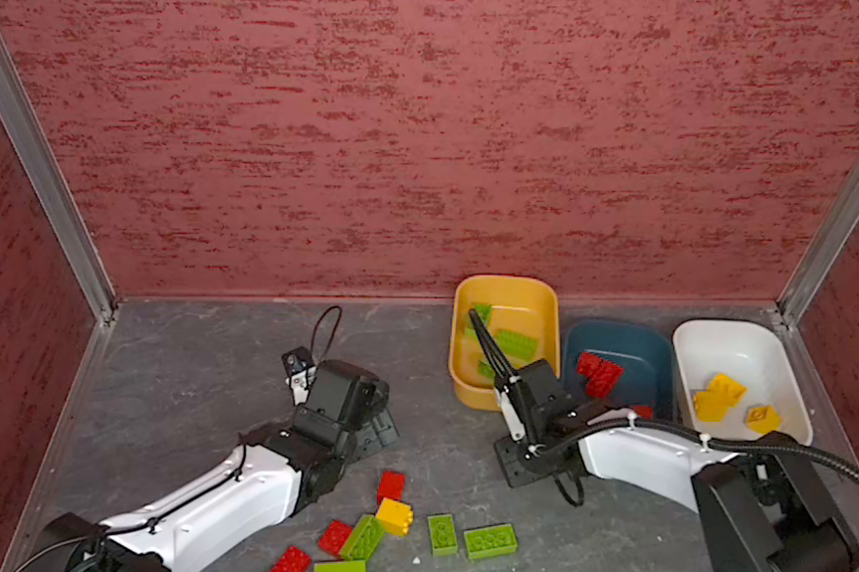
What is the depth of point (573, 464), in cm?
75.6
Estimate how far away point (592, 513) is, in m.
0.99
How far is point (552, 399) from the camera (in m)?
0.82
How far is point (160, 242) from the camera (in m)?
1.18
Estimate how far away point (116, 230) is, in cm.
116.1
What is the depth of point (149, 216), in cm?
114.1
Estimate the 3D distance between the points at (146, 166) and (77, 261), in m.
0.24
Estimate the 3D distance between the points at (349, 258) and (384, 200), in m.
0.14
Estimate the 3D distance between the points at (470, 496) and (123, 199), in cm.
69.8
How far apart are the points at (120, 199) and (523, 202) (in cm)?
62.1
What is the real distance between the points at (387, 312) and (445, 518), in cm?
41.4
